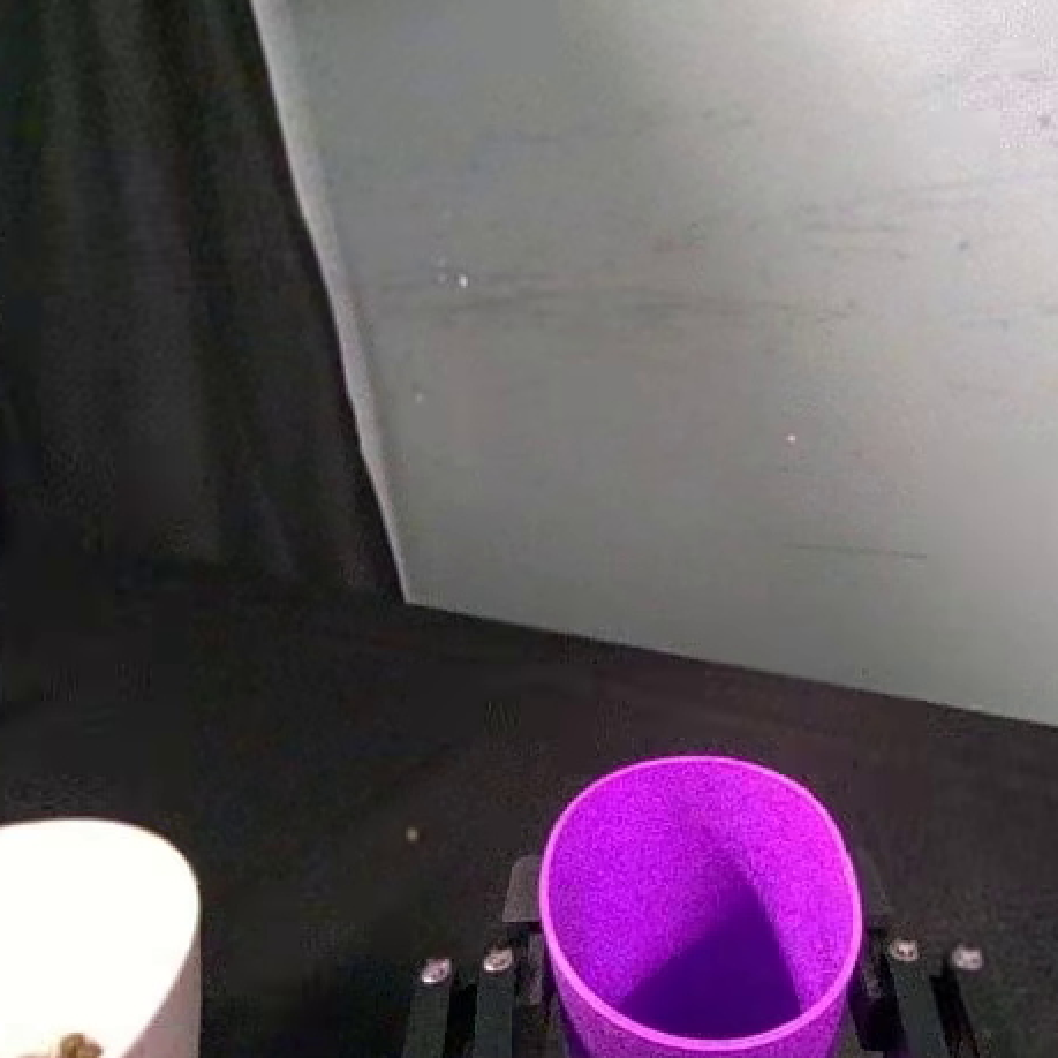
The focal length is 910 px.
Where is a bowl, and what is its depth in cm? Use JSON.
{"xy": [40, 932], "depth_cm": 24.2}
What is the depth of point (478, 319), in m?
0.859
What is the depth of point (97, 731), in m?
0.466
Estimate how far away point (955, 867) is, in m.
0.305
